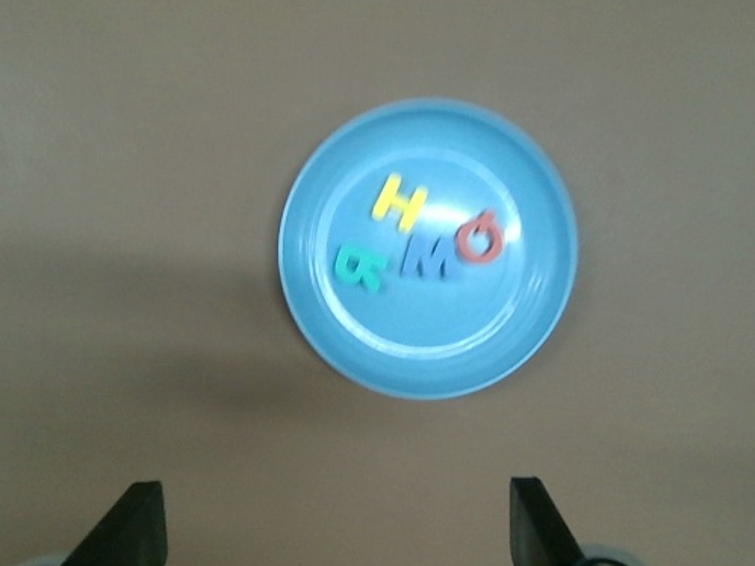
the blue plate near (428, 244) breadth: 19.7 cm.
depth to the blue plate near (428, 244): 40.7 cm.
